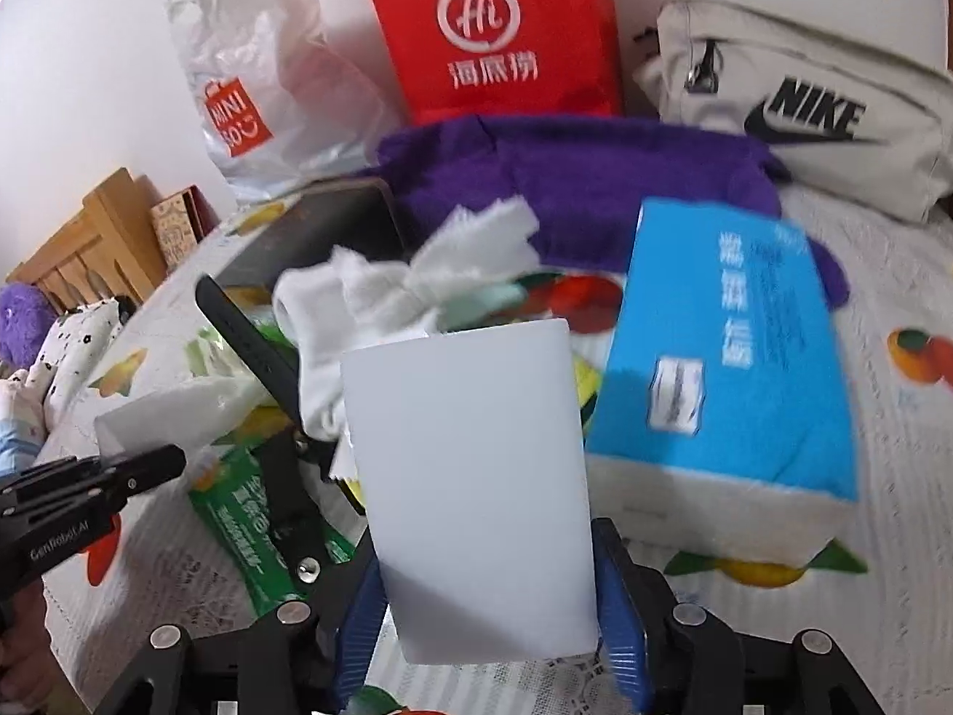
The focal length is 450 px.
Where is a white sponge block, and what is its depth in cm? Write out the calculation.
Position in the image: (468, 479)
Edges: (367, 512), (586, 485)
Apparent size = sqrt((586 - 367)^2 + (512 - 485)^2) = 221 px
True size ≈ 4.9 cm
Distance = focal length * true size / apparent size = 450 * 4.9 / 221 = 10.0 cm
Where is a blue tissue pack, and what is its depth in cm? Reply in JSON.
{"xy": [723, 356], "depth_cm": 12.8}
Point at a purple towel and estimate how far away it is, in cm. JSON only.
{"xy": [585, 181], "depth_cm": 32.9}
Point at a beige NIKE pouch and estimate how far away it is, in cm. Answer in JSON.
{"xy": [810, 116], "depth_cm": 24.8}
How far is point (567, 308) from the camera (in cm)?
24.3
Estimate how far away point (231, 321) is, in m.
0.193
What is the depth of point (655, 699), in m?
0.059
